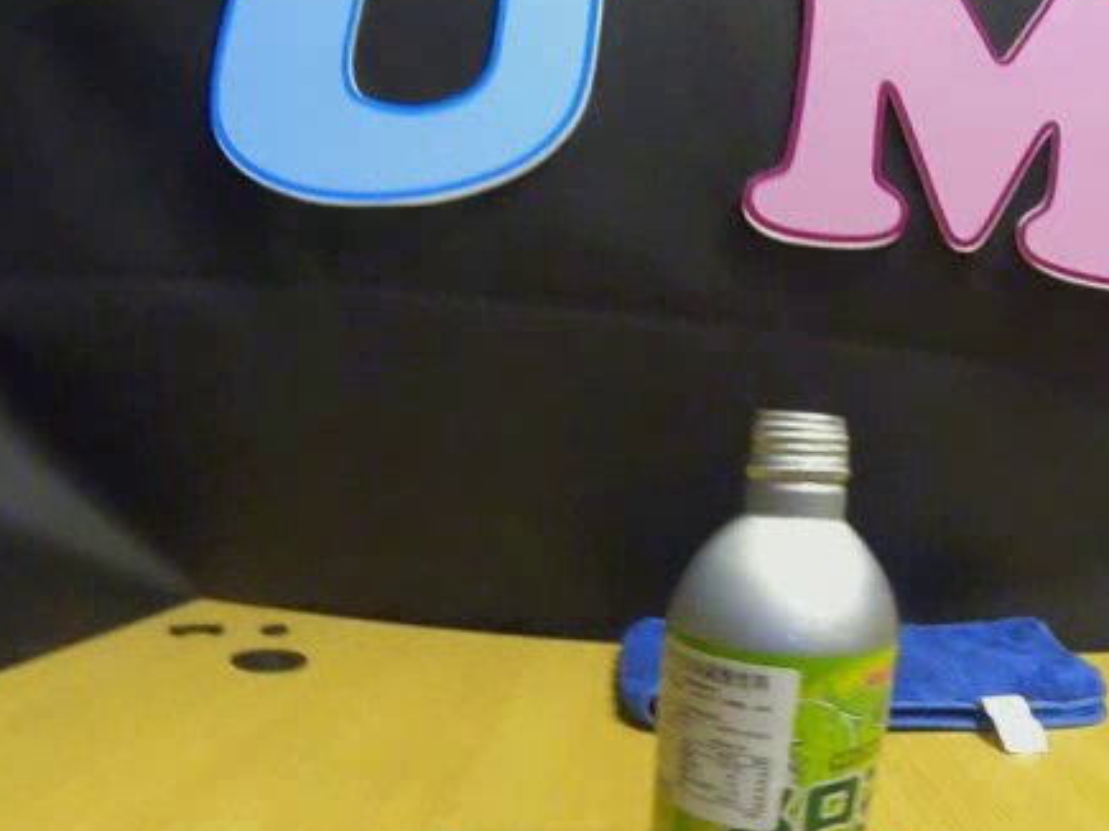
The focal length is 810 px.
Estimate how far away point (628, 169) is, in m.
0.515
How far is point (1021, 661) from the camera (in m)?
0.543
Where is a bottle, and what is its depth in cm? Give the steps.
Pixel: (773, 707)
Opposite edges: (660, 697), (885, 722)
Size in pixels = sqrt((885 - 660)**2 + (722 - 697)**2) = 226 px
True size ~ 5.8 cm
Distance from the camera = focal length * true size / size in pixels = 810 * 5.8 / 226 = 20.8 cm
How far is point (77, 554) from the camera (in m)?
0.565
